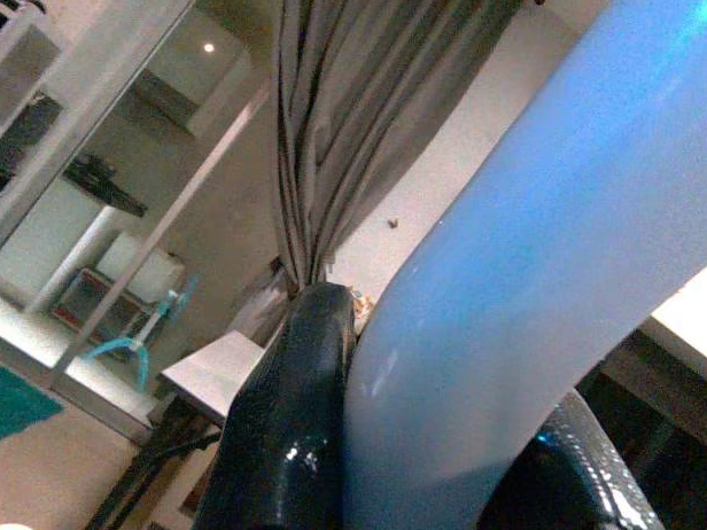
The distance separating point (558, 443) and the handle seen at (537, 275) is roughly 2.2 centimetres.
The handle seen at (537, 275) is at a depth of 6.3 centimetres.
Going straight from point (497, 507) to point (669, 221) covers 4.5 centimetres.
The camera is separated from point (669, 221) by 6.3 centimetres.
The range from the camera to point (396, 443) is 5.8 centimetres.
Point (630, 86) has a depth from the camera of 6.1 centimetres.
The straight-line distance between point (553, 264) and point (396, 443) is 3.2 centimetres.
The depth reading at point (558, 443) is 6.1 centimetres.
